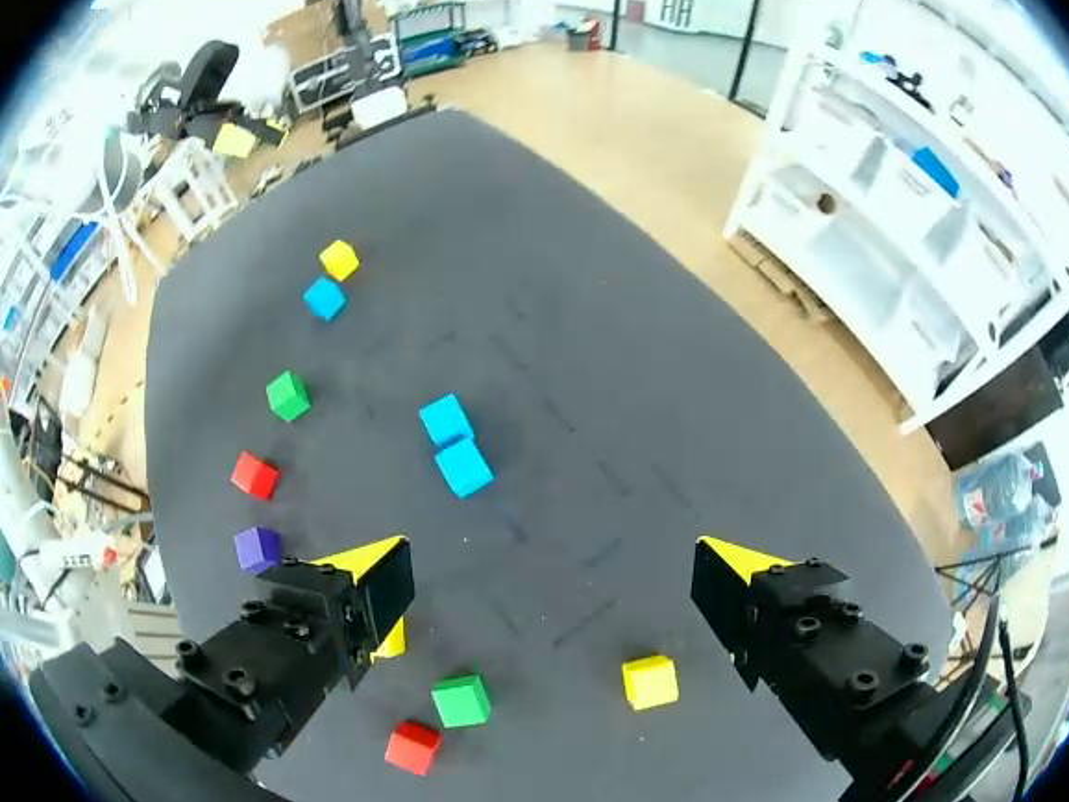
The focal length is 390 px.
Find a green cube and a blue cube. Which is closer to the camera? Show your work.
Green cube: at (463, 697), depth ≈ 19.7 cm
Blue cube: at (463, 464), depth ≈ 26.9 cm
Comparison: 19.7 < 26.9
Closer to the camera: green cube
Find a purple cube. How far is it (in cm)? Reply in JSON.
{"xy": [261, 547], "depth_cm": 22.7}
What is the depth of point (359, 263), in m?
0.391
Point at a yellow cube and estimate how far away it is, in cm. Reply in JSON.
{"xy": [651, 679], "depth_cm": 20.7}
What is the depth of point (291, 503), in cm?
27.4
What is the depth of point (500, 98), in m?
2.077
